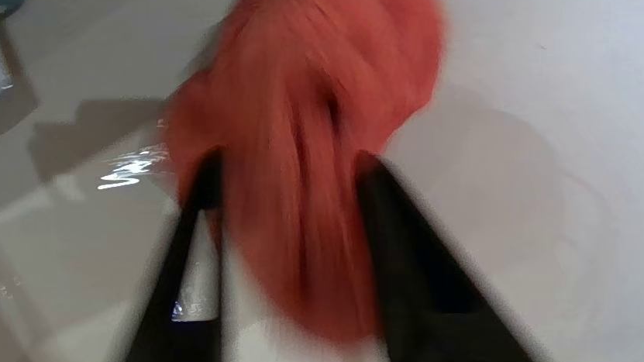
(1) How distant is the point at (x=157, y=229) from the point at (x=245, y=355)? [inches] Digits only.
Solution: 3.3
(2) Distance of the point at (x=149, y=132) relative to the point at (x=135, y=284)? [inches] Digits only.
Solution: 3.3
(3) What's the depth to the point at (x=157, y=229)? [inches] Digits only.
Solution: 10.0
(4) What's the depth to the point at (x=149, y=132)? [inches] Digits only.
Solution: 9.6
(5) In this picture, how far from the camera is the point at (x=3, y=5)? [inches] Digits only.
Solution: 8.6
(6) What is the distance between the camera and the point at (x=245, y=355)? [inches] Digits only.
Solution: 10.5
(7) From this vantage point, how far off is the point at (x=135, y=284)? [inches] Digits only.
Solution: 10.3
